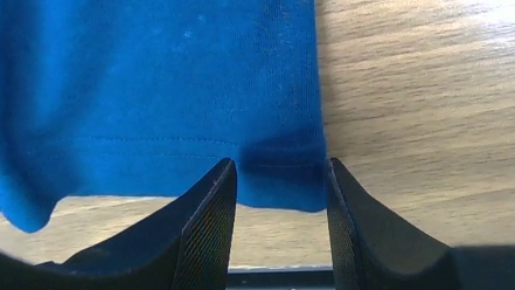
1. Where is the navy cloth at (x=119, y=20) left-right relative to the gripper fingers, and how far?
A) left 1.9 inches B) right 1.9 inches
A
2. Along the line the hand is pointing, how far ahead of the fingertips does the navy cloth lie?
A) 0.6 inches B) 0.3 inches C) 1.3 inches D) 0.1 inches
C
